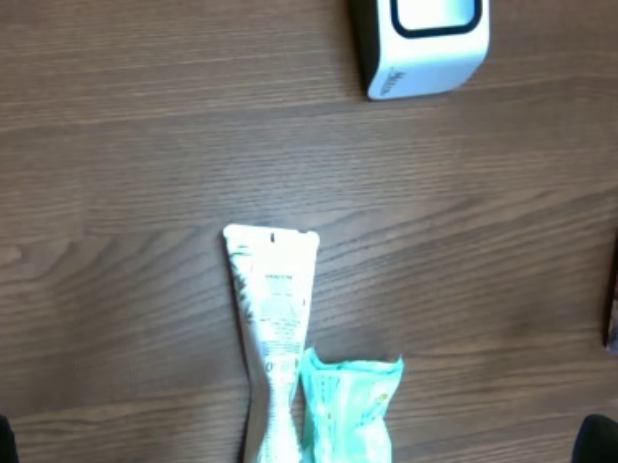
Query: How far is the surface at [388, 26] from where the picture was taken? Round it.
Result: ~15in
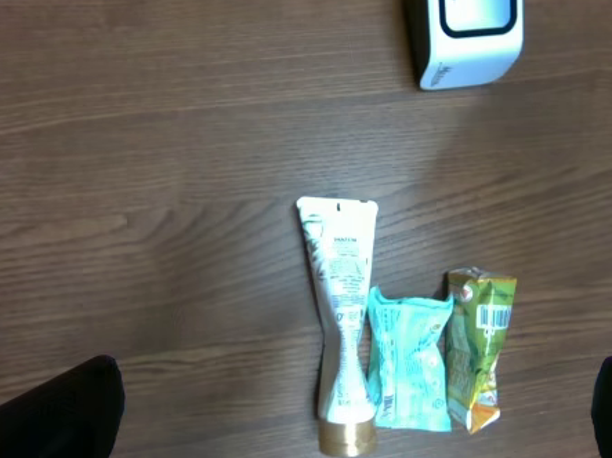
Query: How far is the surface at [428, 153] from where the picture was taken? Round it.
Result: ~17in
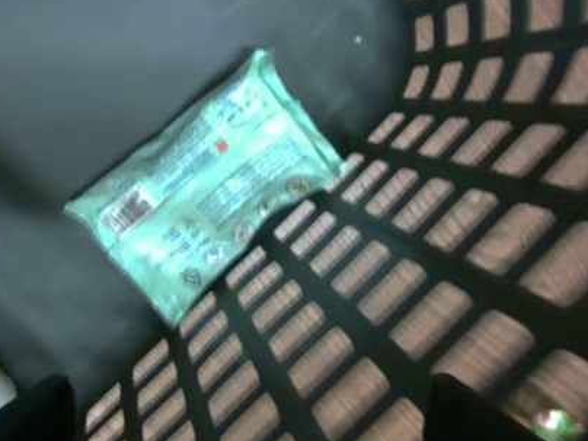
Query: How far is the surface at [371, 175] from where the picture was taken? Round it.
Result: ~9in
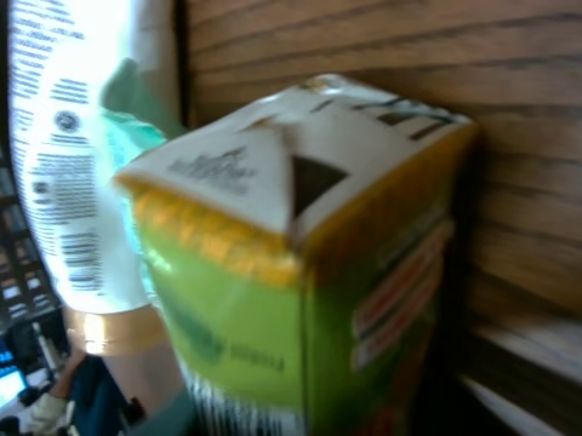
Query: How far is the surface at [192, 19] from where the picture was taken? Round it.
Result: ~6in
